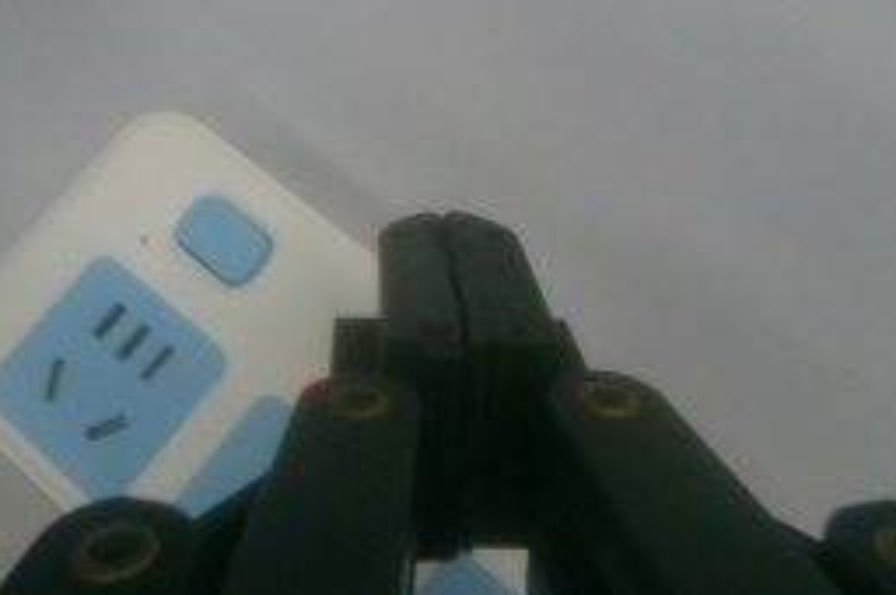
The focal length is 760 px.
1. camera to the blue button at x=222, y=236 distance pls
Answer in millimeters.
146 millimeters
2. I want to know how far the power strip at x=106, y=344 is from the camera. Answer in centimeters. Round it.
14 centimeters
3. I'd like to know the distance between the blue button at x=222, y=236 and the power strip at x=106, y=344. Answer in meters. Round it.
0.03 meters
